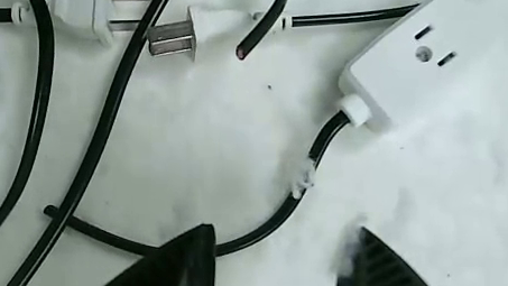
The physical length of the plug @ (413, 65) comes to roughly 55 mm.
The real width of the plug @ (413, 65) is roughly 30 mm.
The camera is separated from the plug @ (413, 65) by 174 mm.
